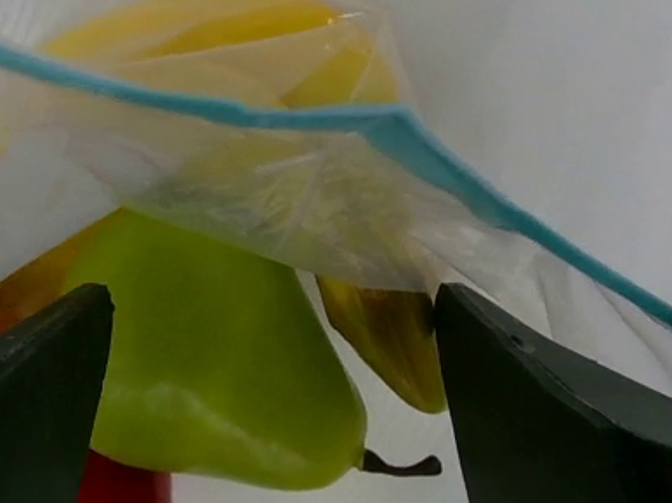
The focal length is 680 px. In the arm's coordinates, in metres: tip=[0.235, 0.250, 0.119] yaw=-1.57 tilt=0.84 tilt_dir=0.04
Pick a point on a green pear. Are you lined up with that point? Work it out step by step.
Green pear: at (219, 372)
Where the gripper would land, going straight down: (276, 278)
Error right in the image ≈ -0.013 m
Error up in the image ≈ -0.020 m
Image right, in the arm's axes = (cos(yaw), sin(yaw)) = (cos(-1.57), sin(-1.57)) = (0.001, -1.000)
Image up, in the arm's axes = (-sin(yaw), cos(yaw)) = (1.000, 0.001)
Move = error right × image right + error up × image up = -0.013 × (0.001, -1.000) + (-0.020) × (1.000, 0.001) = (-0.020, 0.013) m
New position = tip + move = (0.235, 0.250) + (-0.020, 0.013) = (0.215, 0.263) m
Length of the move = √((-0.020)² + 0.013²) = 0.024 m
Lined up (within 0.02 m)? 0.024 ≥ 0.02, so no
